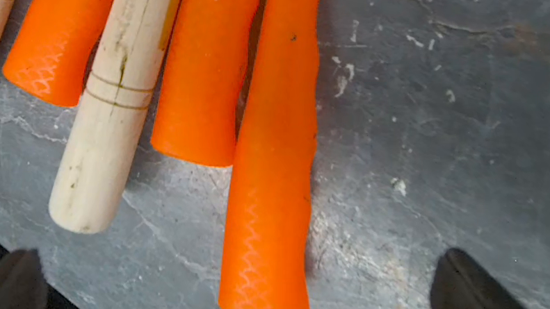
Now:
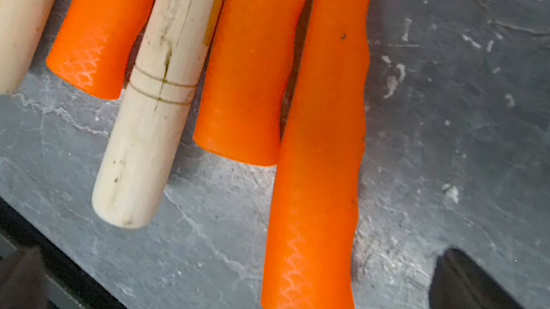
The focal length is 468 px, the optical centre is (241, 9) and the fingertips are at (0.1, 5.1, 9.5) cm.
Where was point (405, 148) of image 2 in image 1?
[355, 145]
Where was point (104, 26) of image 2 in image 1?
[61, 33]
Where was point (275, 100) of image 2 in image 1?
[230, 102]
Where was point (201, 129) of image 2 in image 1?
[158, 133]
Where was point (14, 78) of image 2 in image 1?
out of view
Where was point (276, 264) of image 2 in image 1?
[232, 263]
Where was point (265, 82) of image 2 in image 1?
[221, 84]
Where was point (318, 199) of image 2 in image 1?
[273, 197]
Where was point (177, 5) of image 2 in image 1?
[132, 11]
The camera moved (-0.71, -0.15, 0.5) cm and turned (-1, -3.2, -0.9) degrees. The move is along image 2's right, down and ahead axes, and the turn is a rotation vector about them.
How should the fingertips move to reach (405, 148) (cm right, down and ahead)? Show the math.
Same point in image 1: (355, 145)
Lens distortion: small
With the camera's turn undone = (355, 145) rotated by (1, 3.2, 0.9) degrees = (380, 140)
Shift in x = 380 - 405 = -25 px
Pixels from centre = 380 - 241 = 139 px
Depth = (focal length * move right - pixels from centre * move ahead) / shift = (468 * (-0.71) - 139 * 0.5) / (-25) = (-332.28 - 69.5) / (-25) = -401.78 / (-25) = 16.1 cm
Right of the camera ≈ 5.7 cm
Down from the camera ≈ 4.5 cm
Offset = (right, down, depth) - fingertips = (5.7, 4.5, 16.1) - (0.1, 5.1, 9.5) = (5.6, -0.6, 6.6) cm
Between the fingers? no
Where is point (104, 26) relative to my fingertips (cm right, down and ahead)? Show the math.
Same point in image 1: (61, 33)
Lens distortion: small
With the camera's turn undone = (61, 33) rotated by (1, 3.2, 0.9) degrees = (90, 22)
Shift in x = 90 - 104 = -14 px
Pixels from centre = 90 - 241 = -151 px
Depth = (focal length * move right - pixels from centre * move ahead) / shift = (468 * (-0.71) - (-151) * 0.5) / (-14) = (-332.28 - (-75.5)) / (-14) = -256.78 / (-14) = 18.3 cm
Right of the camera = (x - centre x) * depth / focal length = (104 - 241) * 18.3 / 468 = -5.4 cm
Down from the camera = (y - centre y) * depth / focal length = (26 - 9) * 18.3 / 468 = 0.7 cm
Offset = (right, down, depth) - fingertips = (-5.4, 0.7, 18.3) - (0.1, 5.1, 9.5) = (-5.5, -4.4, 8.8) cm
Between the fingers? no
